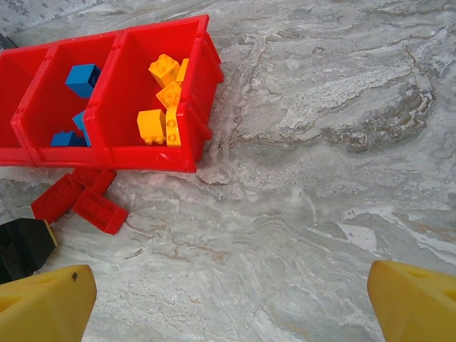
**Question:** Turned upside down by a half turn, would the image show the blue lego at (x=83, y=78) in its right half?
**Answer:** Yes

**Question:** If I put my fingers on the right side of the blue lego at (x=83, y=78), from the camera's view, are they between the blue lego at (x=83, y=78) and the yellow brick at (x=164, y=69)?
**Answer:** Yes

